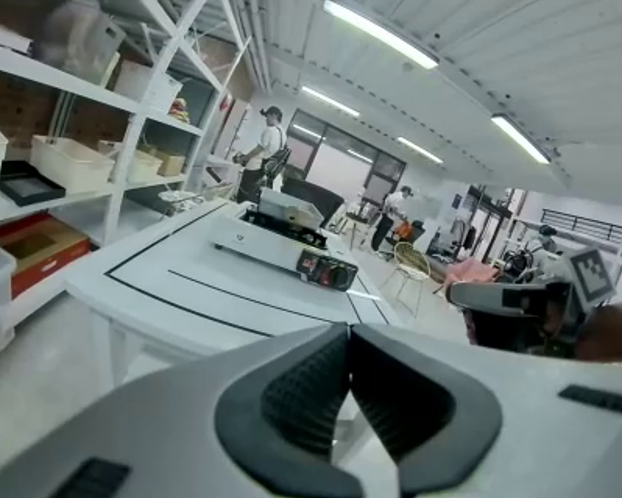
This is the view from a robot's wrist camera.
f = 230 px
Which of the surface at (451, 125) and the surface at (328, 111) is the camera farther from? Tell me briefly.
Answer: the surface at (328, 111)
Work out how far the surface at (353, 53) is from the surface at (365, 50). Tell me briefly.
Answer: Close to 27 cm.
Taking the surface at (311, 11) as the reference, how far behind it is the surface at (353, 53) in depth? Tell me briefly.
Answer: By about 62 cm.
Which has the larger distance to the camera, the surface at (256, 47) or the surface at (474, 289)? Answer in a sentence.
Answer: The surface at (256, 47) is further away.
